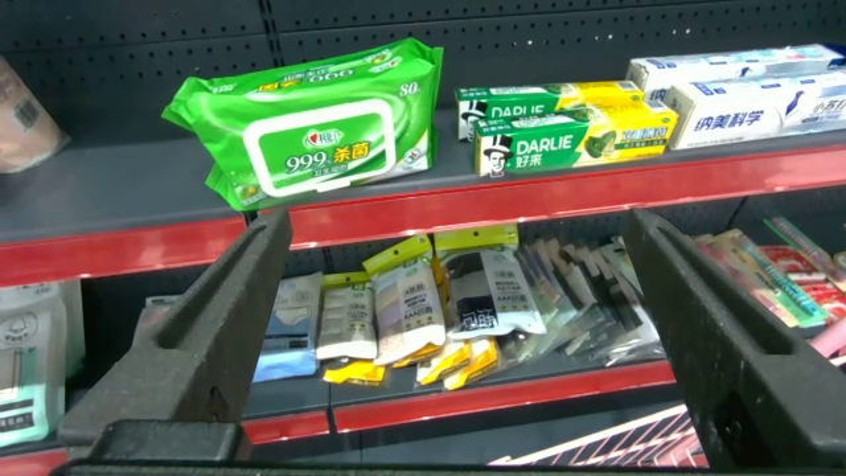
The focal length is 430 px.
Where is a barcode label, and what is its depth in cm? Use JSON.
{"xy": [28, 113], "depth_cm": 43.2}
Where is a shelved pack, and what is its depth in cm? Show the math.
Position in the image: (742, 110)
Endpoints: (754, 78), (760, 137)
Apparent span = √((760 - 754)² + (137 - 78)²) = 59 px
Real span ≈ 6.0 cm
Distance from the camera = focal length × real span / apparent span = 430 × 6.0 / 59 = 43.7 cm
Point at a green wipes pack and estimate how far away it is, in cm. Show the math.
Position in the image: (312, 126)
Endpoints: (206, 146), (433, 105)
Apparent span = √((433 - 206)² + (146 - 105)²) = 231 px
Real span ≈ 18.8 cm
Distance from the camera = focal length × real span / apparent span = 430 × 18.8 / 231 = 35.0 cm
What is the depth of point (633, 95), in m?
0.456
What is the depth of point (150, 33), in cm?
55.5
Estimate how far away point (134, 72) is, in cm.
57.8
